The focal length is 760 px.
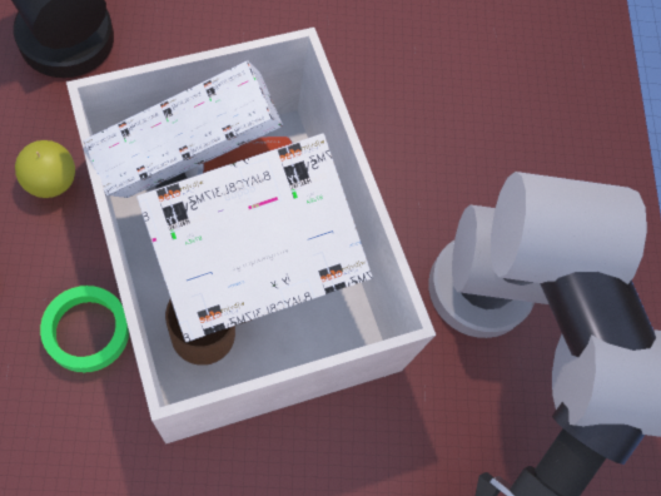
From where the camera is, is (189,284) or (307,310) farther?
(307,310)

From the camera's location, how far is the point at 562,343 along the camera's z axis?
77.9cm

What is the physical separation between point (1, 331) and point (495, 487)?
59.9 cm

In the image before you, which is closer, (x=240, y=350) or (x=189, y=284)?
(x=189, y=284)

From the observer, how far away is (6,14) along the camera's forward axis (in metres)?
1.077

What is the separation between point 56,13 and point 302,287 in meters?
0.476

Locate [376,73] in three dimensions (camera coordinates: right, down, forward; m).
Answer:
(0.066, -0.254, 1.114)

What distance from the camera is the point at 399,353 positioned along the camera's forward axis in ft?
2.733

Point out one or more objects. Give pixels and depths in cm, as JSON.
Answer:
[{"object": "box", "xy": [254, 237], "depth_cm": 81.3}]

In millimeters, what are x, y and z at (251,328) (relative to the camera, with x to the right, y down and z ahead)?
(-99, 101, 946)

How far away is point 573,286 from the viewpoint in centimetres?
71.1

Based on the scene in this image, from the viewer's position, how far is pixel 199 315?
0.807 m

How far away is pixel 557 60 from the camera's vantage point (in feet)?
3.807

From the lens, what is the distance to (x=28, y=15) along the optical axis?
93.3 cm

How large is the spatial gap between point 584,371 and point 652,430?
0.083 m

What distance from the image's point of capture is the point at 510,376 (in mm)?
968

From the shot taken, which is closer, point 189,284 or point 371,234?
point 189,284

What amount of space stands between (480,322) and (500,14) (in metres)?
0.508
